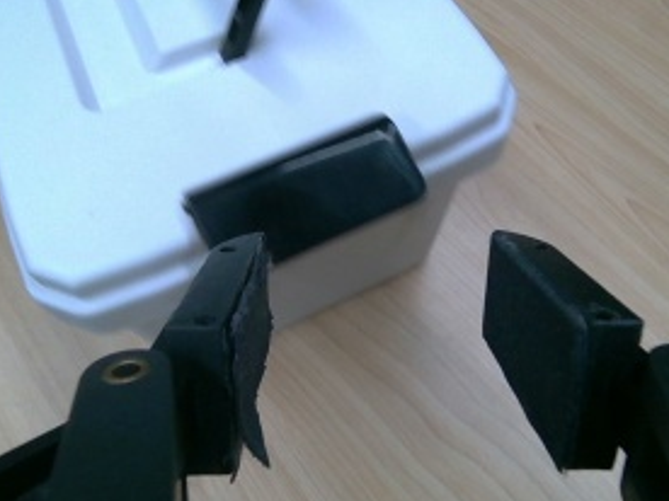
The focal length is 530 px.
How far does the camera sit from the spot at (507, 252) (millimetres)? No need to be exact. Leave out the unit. 91
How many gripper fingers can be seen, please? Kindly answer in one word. Two
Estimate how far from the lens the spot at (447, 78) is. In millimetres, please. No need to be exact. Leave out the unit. 185
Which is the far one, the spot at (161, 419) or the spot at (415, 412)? spot at (415, 412)
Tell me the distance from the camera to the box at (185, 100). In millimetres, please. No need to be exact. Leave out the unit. 181
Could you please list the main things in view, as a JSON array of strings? ["white container with a lid", "black latch", "black handle part", "two black gripper fingers", "wood-grain surface"]
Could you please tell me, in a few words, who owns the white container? Sorry, the photo can't show that.
